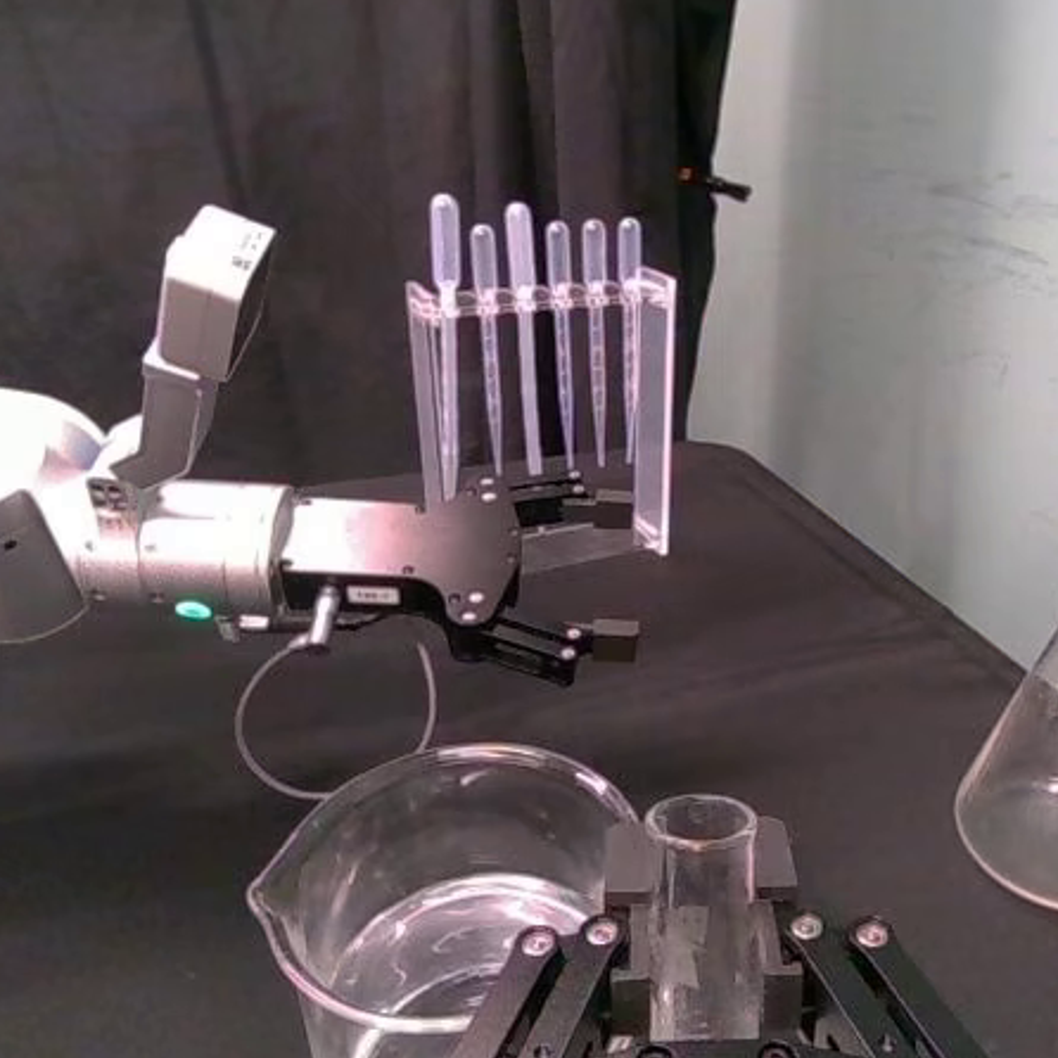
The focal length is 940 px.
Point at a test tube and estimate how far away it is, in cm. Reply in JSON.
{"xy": [703, 890], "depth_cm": 15.0}
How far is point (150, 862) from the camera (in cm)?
39.6
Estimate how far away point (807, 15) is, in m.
1.143
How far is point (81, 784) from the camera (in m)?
0.442
